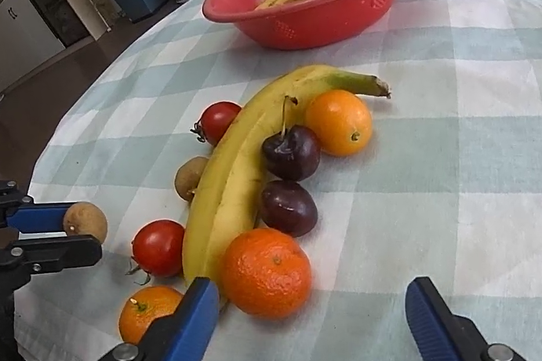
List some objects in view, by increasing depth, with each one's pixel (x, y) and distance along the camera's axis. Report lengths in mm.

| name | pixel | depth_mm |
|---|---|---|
| yellow banana | [224, 206] | 167 |
| red cherry tomato | [156, 248] | 170 |
| red cherry tomato | [213, 123] | 220 |

